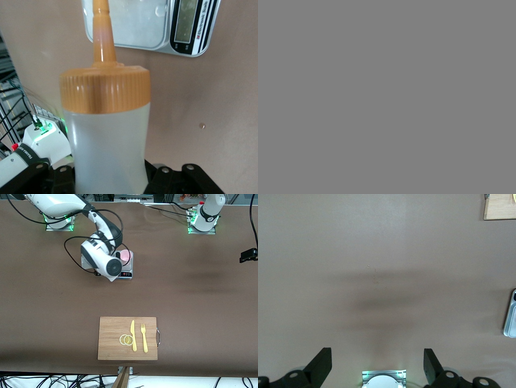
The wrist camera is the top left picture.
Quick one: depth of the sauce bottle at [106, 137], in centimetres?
8.1

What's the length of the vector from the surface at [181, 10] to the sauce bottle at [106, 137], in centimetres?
19.2

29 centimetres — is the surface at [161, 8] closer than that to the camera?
Yes.

